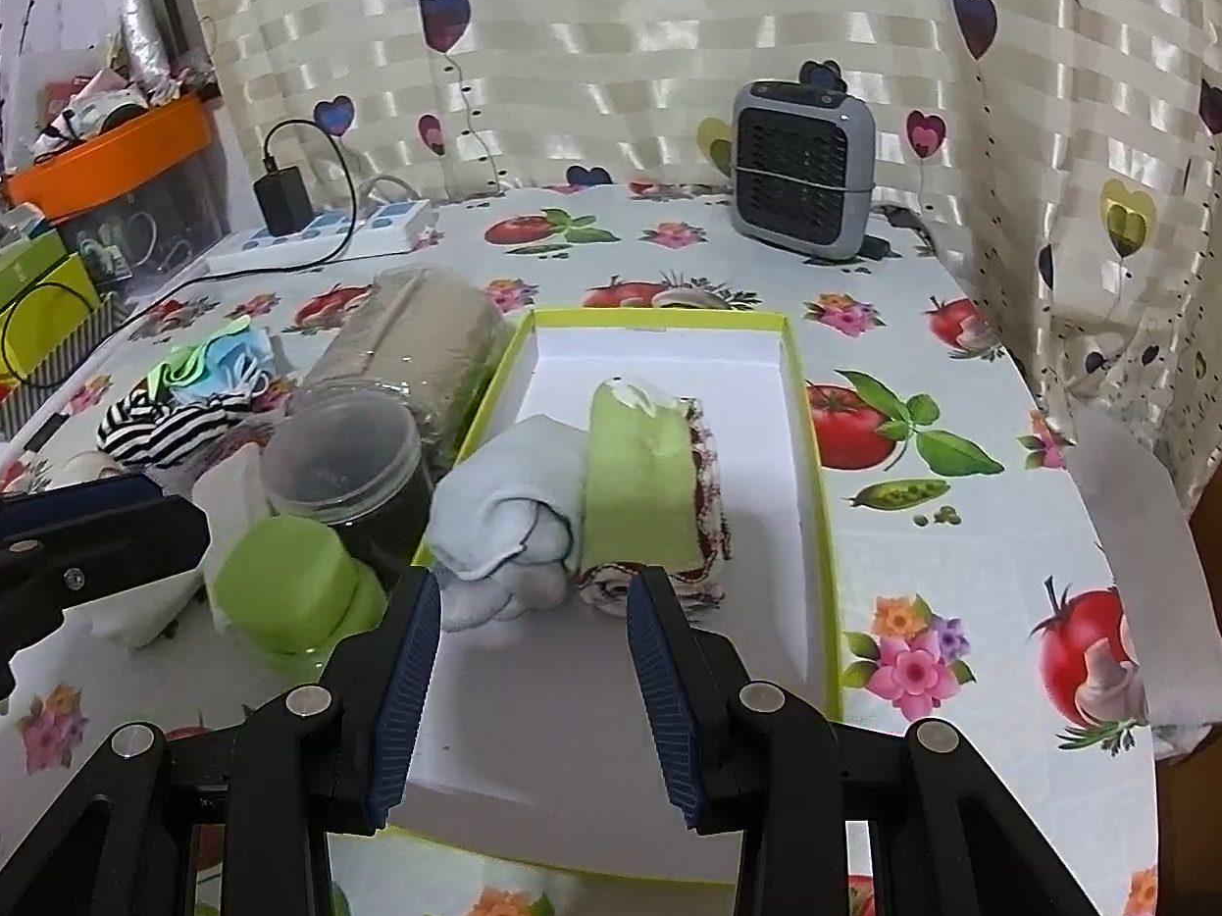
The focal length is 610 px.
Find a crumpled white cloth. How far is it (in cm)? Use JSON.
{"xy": [512, 510], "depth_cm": 21.4}
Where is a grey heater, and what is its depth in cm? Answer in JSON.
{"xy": [801, 181], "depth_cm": 38.7}
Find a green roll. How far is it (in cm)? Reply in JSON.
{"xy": [644, 471], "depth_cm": 22.8}
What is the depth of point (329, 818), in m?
0.064
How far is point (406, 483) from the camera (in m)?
0.236
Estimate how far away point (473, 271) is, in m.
0.482
